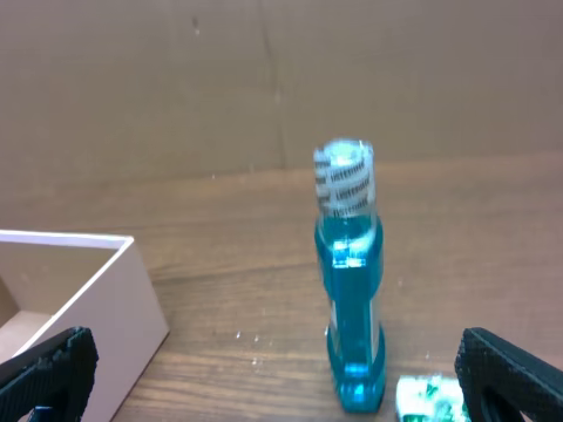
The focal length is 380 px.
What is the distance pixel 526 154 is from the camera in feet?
1.83

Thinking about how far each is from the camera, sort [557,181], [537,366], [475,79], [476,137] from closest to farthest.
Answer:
1. [537,366]
2. [557,181]
3. [475,79]
4. [476,137]

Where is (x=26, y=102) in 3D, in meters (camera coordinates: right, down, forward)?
(-0.429, -0.182, 0.622)

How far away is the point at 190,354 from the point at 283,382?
0.09 metres

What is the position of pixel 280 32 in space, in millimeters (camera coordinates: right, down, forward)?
(-1, -246, 520)

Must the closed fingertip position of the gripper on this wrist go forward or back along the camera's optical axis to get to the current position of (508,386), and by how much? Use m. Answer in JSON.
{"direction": "back", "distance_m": 0.019}

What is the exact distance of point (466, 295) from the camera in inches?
13.16

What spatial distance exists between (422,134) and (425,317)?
0.33m

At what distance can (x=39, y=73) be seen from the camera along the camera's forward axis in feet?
1.94

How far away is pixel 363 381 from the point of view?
0.781 feet

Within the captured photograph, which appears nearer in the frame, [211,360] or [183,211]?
[211,360]

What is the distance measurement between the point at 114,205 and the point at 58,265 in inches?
10.84

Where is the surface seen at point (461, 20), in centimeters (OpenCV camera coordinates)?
(22.9, -24.2, 48.5)

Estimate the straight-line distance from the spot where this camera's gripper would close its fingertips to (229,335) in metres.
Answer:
0.25

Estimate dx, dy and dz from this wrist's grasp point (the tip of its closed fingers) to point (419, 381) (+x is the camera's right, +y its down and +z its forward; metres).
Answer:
(0.089, 0.073, 0.145)

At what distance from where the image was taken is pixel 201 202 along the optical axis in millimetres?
564

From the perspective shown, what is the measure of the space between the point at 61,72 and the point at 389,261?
0.57m

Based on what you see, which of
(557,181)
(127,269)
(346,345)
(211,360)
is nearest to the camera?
(346,345)

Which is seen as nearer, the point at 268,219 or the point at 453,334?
the point at 453,334

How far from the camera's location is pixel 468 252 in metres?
0.38

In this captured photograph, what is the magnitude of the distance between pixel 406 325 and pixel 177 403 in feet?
0.62

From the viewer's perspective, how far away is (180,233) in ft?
1.61

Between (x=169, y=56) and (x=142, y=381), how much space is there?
449mm

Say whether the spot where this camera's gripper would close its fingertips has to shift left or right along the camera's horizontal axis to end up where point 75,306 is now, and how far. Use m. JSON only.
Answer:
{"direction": "left", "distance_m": 0.127}

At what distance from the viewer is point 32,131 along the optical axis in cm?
65.0

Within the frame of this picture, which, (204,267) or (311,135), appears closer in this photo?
(204,267)

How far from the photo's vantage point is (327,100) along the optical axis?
1.835 ft
